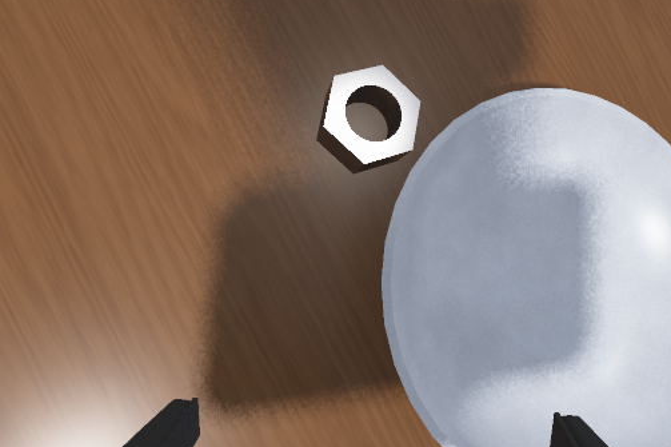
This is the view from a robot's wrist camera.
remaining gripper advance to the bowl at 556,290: 8.1cm.
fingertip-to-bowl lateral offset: Right by 7.1cm.
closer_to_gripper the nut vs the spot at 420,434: The spot at 420,434.
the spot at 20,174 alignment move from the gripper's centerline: Left by 11.1cm and up by 5.0cm.
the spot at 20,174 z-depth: 14.1cm.
